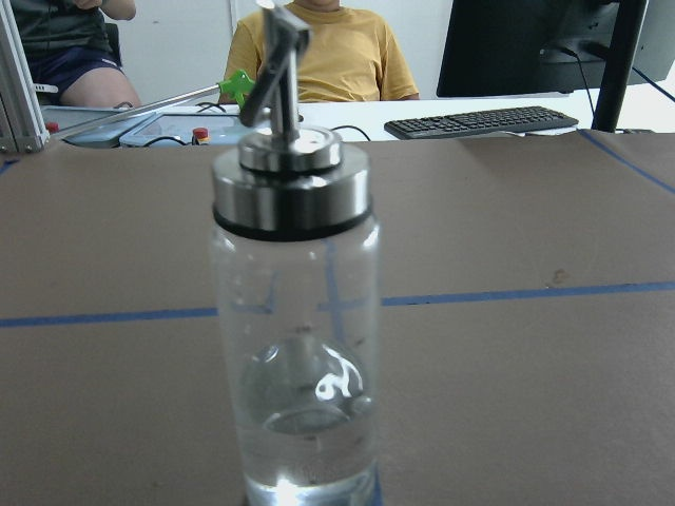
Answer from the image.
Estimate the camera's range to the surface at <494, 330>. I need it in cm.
34.3

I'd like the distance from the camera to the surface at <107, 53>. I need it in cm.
156.0

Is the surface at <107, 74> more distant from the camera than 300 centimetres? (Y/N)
N

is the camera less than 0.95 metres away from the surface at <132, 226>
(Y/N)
Y

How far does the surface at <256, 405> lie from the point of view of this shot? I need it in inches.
7.0

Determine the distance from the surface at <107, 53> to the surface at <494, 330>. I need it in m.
1.639

